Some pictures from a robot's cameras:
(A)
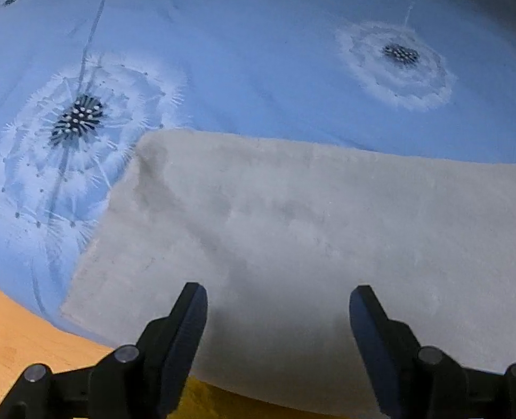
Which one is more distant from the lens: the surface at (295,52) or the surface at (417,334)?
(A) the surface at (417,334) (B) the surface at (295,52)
(B)
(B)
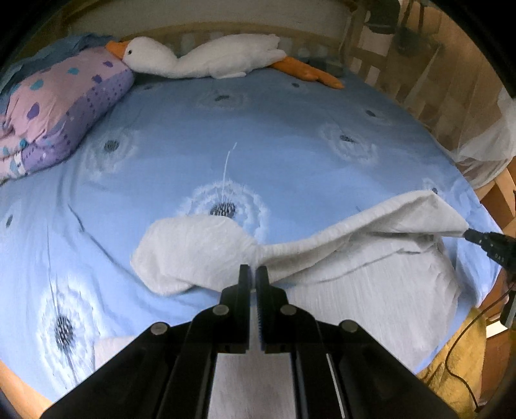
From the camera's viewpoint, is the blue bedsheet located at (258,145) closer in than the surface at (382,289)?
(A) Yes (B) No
(B)
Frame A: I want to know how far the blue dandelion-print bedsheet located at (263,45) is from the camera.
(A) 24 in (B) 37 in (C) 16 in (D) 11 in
(D)
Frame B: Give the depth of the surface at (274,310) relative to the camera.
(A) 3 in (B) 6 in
(A)
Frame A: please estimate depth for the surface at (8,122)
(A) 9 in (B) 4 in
(A)
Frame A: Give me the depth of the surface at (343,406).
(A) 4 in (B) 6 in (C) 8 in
(B)
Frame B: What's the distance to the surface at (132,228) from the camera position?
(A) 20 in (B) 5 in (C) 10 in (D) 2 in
(C)
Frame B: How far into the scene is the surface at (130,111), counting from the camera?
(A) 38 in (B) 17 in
(B)
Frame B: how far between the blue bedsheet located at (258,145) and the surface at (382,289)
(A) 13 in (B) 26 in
(A)
